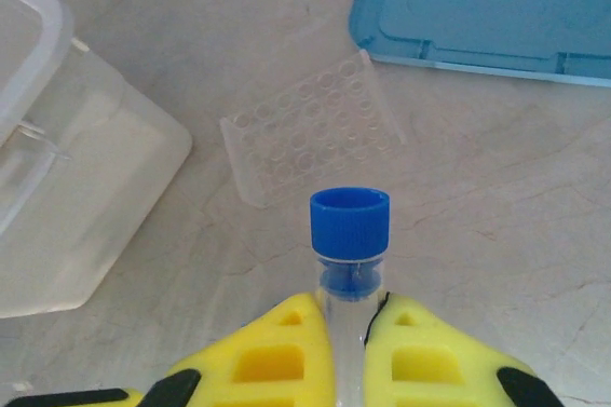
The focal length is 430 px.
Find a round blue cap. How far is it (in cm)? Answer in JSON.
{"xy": [349, 216], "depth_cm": 7.7}
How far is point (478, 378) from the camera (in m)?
0.060
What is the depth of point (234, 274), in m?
0.341
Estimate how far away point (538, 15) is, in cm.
33.2
